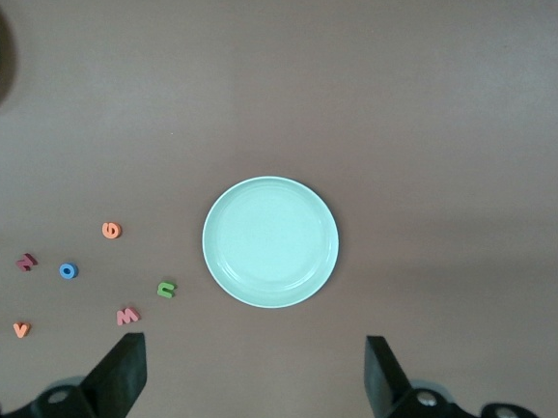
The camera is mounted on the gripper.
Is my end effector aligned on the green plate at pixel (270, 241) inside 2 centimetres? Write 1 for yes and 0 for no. 0
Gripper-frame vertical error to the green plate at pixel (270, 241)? down: 3.7 centimetres
